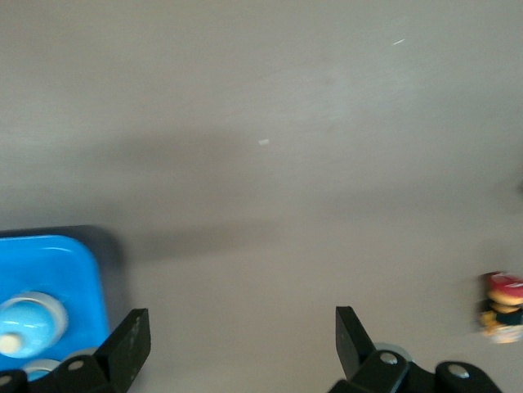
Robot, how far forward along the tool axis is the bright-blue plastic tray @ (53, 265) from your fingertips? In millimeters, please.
168 millimeters or so.
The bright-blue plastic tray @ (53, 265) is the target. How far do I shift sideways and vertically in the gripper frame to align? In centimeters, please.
You'd move 21.0 centimeters left and 3.1 centimeters down.
